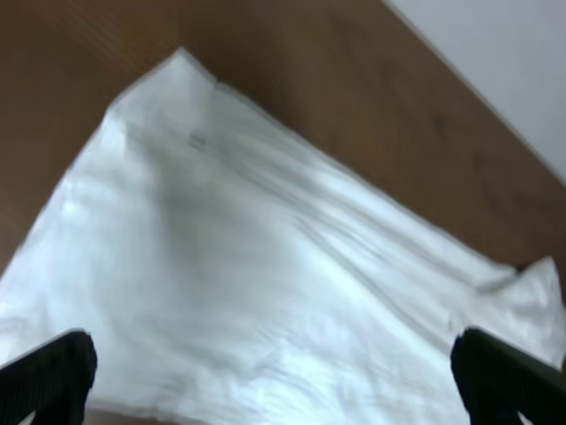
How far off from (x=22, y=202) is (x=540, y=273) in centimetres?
67.3

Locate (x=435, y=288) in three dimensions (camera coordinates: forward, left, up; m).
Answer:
(0.507, -0.201, -0.100)

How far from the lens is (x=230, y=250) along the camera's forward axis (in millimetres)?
400

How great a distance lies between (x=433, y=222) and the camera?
1.726 feet

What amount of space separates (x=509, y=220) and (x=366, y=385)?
35.2cm

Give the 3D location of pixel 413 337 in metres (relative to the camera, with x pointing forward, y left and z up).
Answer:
(0.475, -0.161, -0.154)

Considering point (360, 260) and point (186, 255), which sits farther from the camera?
point (360, 260)

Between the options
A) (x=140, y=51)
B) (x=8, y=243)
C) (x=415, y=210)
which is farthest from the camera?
(x=415, y=210)

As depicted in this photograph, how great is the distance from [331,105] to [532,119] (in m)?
0.35

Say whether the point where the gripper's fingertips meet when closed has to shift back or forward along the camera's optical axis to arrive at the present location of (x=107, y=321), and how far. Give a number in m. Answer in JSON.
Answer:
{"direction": "forward", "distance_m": 0.246}

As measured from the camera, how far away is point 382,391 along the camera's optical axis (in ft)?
1.48

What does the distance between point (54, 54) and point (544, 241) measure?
28.35 inches

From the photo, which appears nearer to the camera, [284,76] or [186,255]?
[186,255]

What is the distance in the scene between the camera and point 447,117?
57.1 centimetres

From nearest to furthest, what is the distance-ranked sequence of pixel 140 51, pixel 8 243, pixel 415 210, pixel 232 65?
pixel 8 243 < pixel 140 51 < pixel 232 65 < pixel 415 210

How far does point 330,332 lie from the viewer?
1.420ft

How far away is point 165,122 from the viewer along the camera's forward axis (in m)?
0.39

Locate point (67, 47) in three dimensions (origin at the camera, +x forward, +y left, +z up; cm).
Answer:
(36.2, 20.8, 15.9)

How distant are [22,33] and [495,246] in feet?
2.10

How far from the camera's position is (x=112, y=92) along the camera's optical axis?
1.227 feet

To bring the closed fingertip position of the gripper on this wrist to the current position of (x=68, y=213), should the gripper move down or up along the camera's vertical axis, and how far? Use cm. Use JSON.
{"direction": "up", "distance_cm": 3.3}

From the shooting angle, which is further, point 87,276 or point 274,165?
point 274,165

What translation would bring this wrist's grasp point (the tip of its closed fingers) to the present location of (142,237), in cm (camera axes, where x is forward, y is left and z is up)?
(27.0, 13.3, 1.0)

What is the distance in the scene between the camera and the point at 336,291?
0.44 meters

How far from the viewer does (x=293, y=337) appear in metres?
0.41

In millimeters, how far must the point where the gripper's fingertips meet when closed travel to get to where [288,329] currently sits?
331

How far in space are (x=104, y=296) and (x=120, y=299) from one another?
14 millimetres
